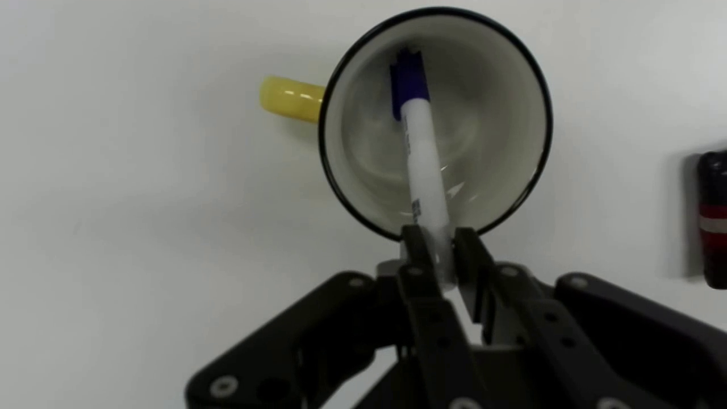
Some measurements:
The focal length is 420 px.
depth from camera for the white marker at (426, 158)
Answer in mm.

191 millimeters, roughly.

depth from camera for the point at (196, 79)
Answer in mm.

240 millimeters, roughly.

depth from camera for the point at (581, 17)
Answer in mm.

235 millimeters, roughly.

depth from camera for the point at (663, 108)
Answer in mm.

252 millimeters, roughly.

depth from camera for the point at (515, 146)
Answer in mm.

190 millimeters, roughly.

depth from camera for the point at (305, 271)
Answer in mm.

278 millimeters, roughly.

